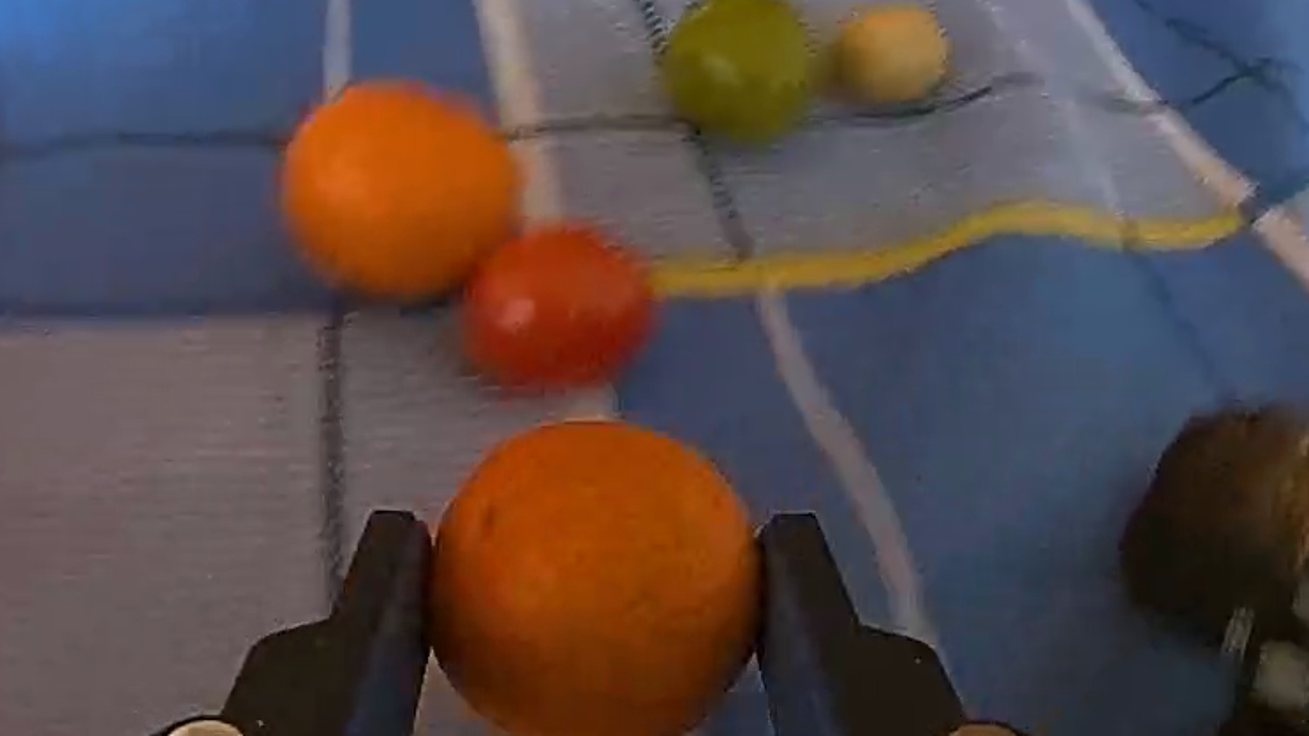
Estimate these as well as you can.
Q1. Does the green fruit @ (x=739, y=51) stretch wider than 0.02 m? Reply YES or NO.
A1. YES

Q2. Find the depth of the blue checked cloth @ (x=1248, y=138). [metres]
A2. 0.242 m, roughly.

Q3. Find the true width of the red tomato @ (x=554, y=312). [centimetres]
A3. Somewhere near 3.0 cm.

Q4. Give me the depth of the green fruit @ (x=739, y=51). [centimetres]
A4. Close to 22.0 cm.

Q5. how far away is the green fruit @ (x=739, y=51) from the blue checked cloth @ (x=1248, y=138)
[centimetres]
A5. Approximately 14.1 cm.

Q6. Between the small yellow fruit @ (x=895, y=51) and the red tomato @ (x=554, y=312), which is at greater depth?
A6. Farther: the small yellow fruit

